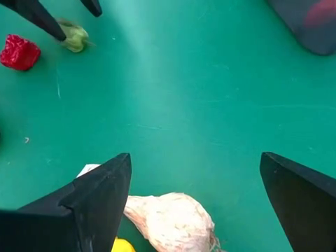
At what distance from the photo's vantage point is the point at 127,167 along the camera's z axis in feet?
0.320

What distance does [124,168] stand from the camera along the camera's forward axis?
0.095 meters

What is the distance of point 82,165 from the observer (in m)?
0.188

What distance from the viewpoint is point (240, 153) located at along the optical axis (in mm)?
193

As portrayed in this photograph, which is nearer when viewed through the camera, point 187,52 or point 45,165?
point 45,165

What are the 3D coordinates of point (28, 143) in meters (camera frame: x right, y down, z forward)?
(-0.118, 0.015, 0.195)

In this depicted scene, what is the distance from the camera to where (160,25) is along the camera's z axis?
0.832 ft

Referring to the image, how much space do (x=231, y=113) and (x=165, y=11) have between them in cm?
14.7

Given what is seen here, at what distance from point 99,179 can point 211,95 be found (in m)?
0.161

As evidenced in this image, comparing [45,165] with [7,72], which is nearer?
[45,165]

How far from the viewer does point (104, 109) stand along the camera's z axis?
0.209 m

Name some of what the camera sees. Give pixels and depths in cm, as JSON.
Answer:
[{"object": "pale garlic bulb", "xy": [173, 218], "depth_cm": 13.6}]

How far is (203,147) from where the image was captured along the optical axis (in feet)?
0.640

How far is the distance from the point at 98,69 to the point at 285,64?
7.50 inches

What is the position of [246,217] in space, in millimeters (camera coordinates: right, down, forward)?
(60, 70, 172)

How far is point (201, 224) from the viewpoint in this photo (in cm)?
13.4

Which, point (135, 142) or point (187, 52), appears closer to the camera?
point (135, 142)

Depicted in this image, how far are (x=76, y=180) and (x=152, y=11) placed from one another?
24.1 centimetres
